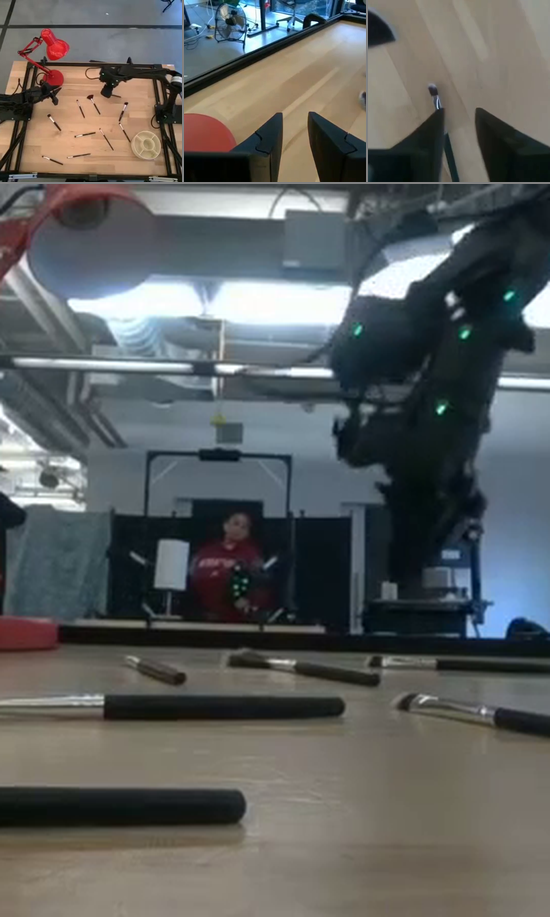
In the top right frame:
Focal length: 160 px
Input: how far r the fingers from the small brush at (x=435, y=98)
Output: 0.071m, roughly.
